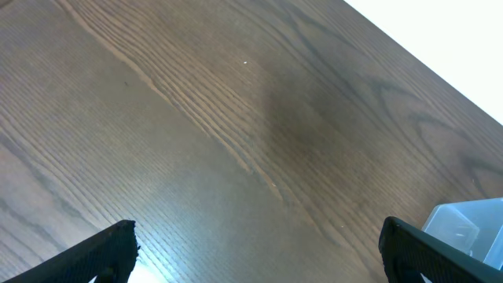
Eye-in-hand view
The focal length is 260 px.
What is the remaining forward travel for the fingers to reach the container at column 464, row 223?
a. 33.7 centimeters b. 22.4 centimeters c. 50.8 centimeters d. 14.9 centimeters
b.
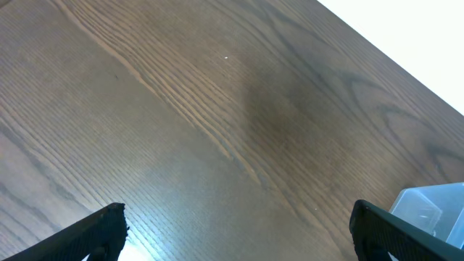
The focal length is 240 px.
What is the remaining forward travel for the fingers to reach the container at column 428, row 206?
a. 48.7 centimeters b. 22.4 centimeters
b.
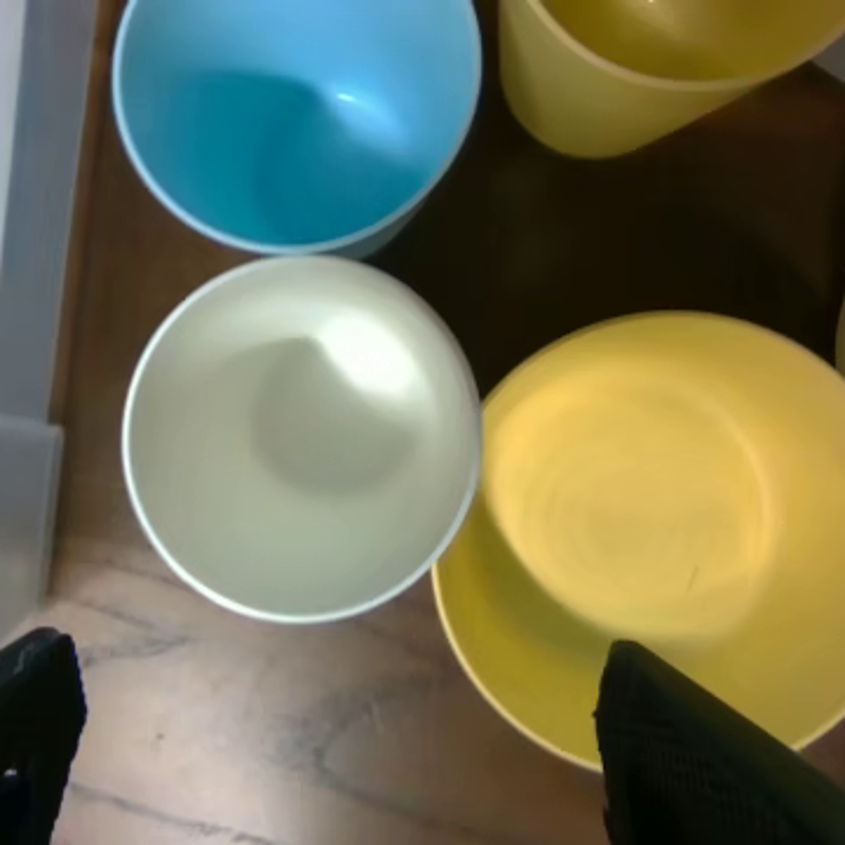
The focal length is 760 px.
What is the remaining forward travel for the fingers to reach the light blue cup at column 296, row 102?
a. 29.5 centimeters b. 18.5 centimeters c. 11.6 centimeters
b.
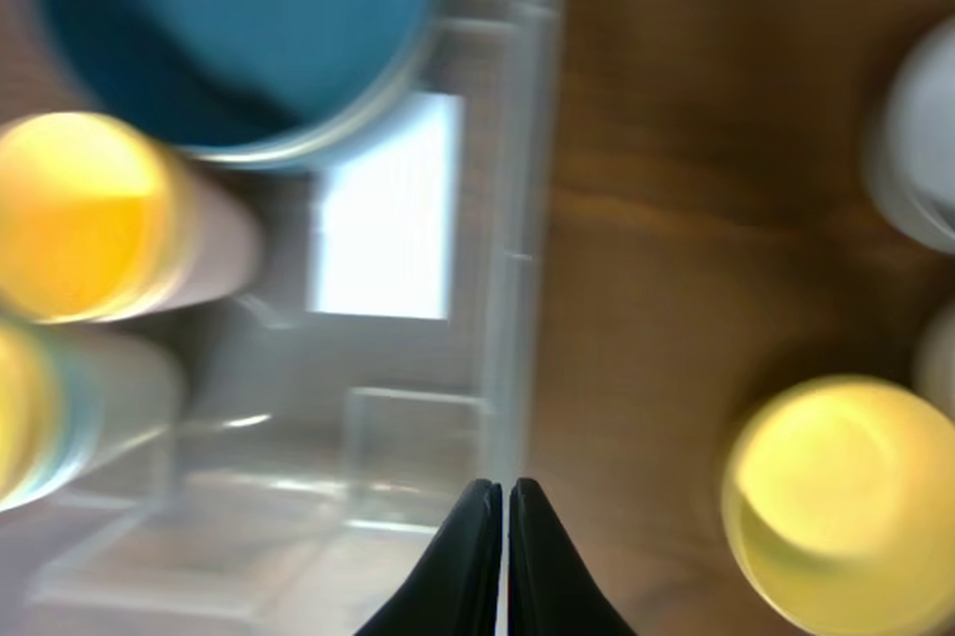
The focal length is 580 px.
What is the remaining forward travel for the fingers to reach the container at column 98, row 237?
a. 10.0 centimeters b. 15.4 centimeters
b.
